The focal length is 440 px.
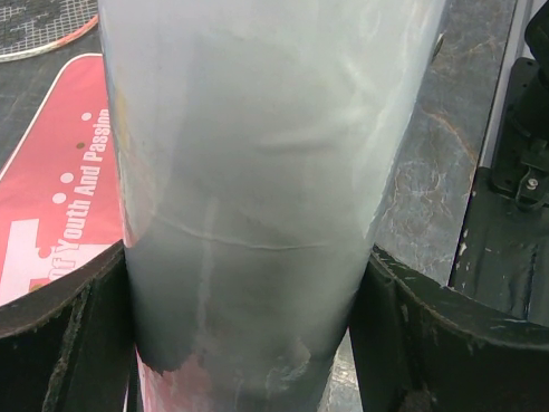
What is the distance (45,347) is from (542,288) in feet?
1.342

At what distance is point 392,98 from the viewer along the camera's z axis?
0.080 m

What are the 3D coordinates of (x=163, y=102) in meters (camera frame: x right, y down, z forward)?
(-0.019, -0.018, 0.073)

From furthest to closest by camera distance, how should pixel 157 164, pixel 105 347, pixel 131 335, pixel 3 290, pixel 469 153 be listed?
pixel 469 153 > pixel 3 290 > pixel 131 335 > pixel 105 347 > pixel 157 164

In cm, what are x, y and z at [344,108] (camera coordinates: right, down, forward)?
(1.2, -1.7, 7.5)

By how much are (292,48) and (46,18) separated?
0.615 m

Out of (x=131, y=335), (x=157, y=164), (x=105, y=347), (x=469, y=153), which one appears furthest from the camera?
(x=469, y=153)

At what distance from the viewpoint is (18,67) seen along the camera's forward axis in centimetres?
51.4

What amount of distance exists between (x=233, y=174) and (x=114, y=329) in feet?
0.188

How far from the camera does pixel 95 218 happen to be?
38.4 cm

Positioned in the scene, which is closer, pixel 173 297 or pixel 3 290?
pixel 173 297

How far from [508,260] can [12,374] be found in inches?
16.25

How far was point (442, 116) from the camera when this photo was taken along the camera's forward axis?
48.2cm

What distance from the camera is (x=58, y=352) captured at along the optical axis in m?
0.077

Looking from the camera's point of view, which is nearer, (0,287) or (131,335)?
(131,335)

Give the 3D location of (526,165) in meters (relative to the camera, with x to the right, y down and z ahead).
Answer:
(0.242, -0.039, 0.431)

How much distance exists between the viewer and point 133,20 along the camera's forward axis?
69mm

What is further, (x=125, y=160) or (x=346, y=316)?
(x=346, y=316)

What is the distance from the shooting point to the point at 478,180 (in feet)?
1.442

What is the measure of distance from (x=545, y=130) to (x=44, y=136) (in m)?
0.498

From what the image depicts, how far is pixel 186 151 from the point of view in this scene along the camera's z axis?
0.076 m

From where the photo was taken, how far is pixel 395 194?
0.432 m

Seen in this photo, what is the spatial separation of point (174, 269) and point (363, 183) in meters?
0.043
